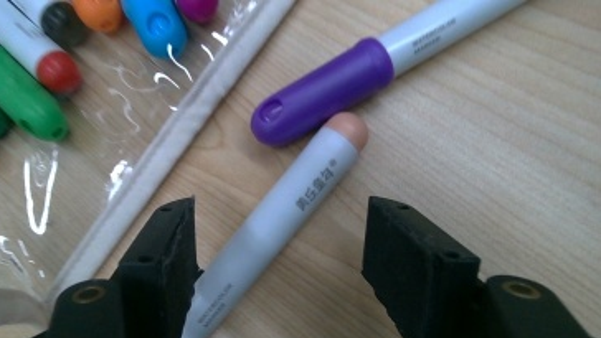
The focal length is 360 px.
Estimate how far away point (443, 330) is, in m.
0.068
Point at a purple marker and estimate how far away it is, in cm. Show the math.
Position in the image: (364, 70)
Opposite edges: (372, 39), (395, 77)
Size in pixels = √((395 − 372)² + (77 − 39)²) = 44 px
True size ≈ 1.4 cm
Distance from the camera = focal length × true size / size in pixels = 360 × 1.4 / 44 = 11.5 cm
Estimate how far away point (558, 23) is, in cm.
11.8
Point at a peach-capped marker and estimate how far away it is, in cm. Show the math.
Position in the image: (324, 160)
Opposite edges: (230, 241), (263, 268)
Size in pixels = √((263 − 230)² + (268 − 241)²) = 43 px
True size ≈ 1.3 cm
Distance from the camera = focal length × true size / size in pixels = 360 × 1.3 / 43 = 10.9 cm
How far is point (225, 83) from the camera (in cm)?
12.5
